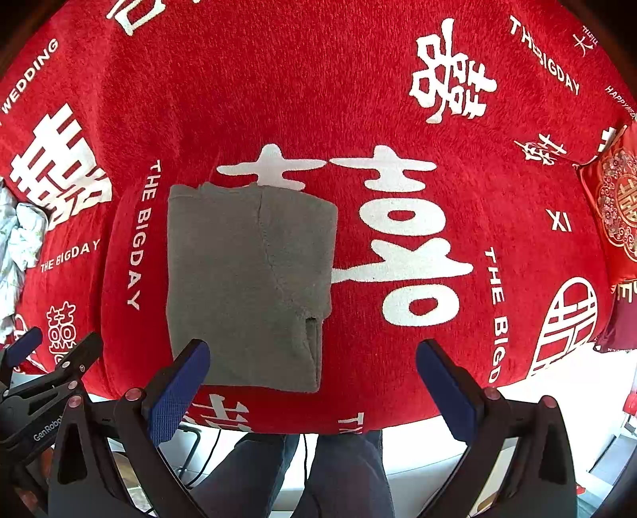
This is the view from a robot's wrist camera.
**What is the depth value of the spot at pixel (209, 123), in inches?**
It's about 13.0 inches away.

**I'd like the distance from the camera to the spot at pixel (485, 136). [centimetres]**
I'd estimate 37.3 centimetres.

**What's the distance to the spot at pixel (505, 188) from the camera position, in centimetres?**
It's roughly 38.5 centimetres from the lens.

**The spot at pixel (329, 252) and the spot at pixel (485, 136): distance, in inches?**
About 17.5 inches, straight-line.

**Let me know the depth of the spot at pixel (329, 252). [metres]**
Roughly 0.307 metres from the viewpoint.

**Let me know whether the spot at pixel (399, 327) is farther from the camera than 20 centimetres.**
yes

